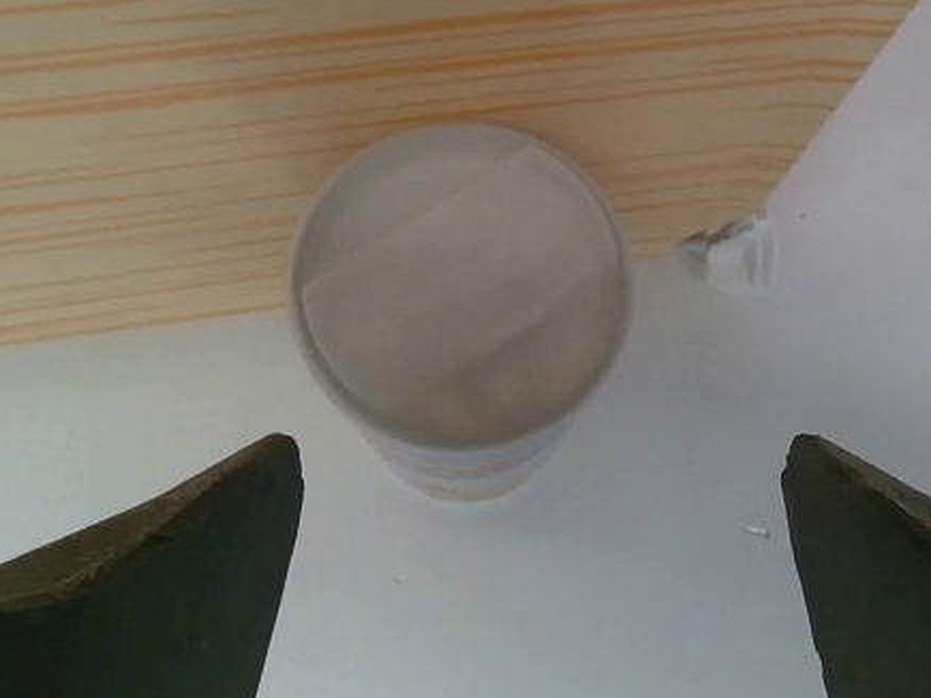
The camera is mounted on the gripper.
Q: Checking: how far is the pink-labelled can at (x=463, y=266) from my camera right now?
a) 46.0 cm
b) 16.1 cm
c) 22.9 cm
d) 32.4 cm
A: b
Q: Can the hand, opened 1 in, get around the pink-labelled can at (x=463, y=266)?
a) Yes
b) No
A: b
